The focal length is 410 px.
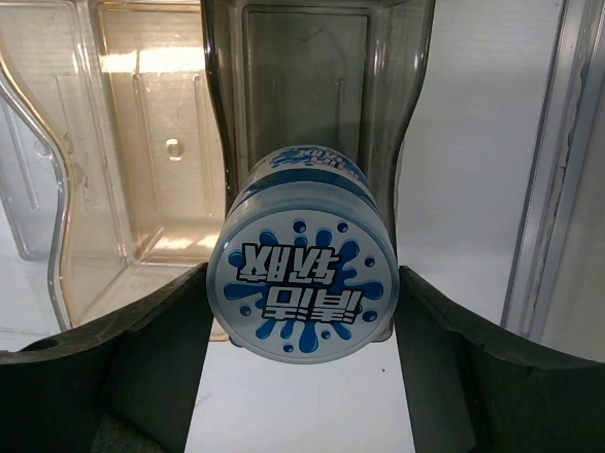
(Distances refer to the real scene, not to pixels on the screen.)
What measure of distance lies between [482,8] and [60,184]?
220 mm

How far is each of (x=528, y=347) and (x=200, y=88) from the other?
0.642 feet

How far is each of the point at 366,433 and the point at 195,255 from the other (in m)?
0.203

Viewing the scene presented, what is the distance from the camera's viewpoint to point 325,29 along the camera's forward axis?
0.200 m

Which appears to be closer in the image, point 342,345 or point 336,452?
point 342,345

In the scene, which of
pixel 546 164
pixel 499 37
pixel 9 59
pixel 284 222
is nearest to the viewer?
pixel 284 222

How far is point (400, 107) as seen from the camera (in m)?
0.164

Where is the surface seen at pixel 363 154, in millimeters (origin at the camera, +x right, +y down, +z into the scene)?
(34, -40, 224)

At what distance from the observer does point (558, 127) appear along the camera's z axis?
0.219 metres

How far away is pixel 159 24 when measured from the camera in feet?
0.664

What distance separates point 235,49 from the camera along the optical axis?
0.205 meters

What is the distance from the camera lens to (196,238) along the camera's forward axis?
9.97 inches

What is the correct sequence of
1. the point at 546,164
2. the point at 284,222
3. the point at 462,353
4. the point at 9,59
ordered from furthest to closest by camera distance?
the point at 546,164 → the point at 9,59 → the point at 284,222 → the point at 462,353

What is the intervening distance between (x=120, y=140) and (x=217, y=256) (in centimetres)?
14.2

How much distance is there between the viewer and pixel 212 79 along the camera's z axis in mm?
148

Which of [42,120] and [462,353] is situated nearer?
[462,353]

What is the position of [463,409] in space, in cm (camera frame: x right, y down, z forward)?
(2.9, 3.3, 7.2)

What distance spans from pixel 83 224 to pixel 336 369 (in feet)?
0.642

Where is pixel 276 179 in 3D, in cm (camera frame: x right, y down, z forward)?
(-0.8, -1.6, 13.4)

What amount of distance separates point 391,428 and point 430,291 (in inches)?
10.16

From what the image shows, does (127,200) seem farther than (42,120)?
Yes

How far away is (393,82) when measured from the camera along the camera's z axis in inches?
7.84

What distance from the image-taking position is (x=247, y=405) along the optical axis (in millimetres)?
316
